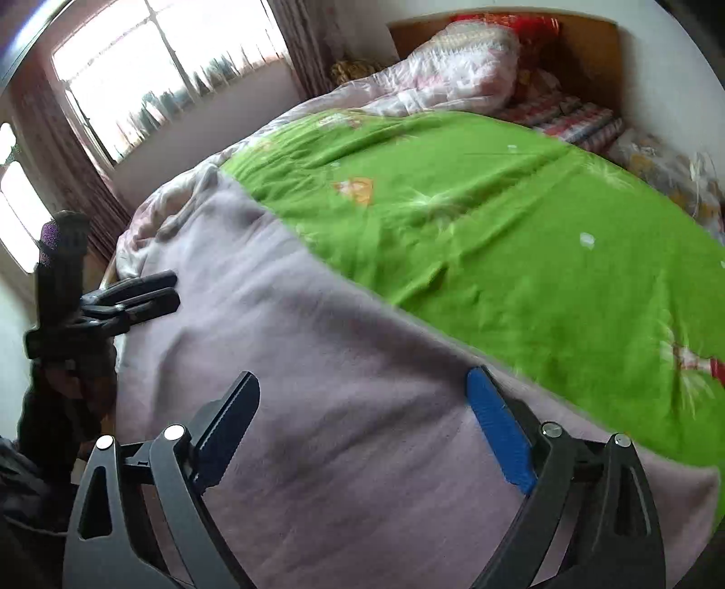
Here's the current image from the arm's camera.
Tell me: the pants at (x=317, y=385) or the spot at pixel (x=522, y=198), which is nearer the camera?

pants at (x=317, y=385)

Quick one: depth of the spot at pixel (x=278, y=100) in inches? No need to be exact.

64

The spot at pixel (x=152, y=281) closer than the spot at pixel (x=200, y=427)? (Y/N)

N

Farther one, the spot at pixel (x=437, y=259) or the spot at pixel (x=237, y=419)?

spot at pixel (x=437, y=259)

camera to the spot at pixel (x=483, y=165) distance pls
Measure in inches. No need to be exact.

9

